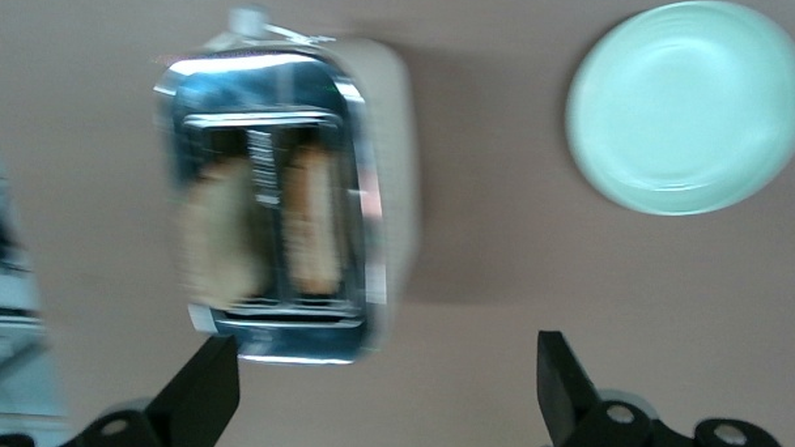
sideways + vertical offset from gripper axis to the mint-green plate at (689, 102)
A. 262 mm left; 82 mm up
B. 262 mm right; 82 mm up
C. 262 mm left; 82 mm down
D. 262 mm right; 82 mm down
B
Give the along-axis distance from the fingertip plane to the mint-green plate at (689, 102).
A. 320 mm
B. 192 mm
A
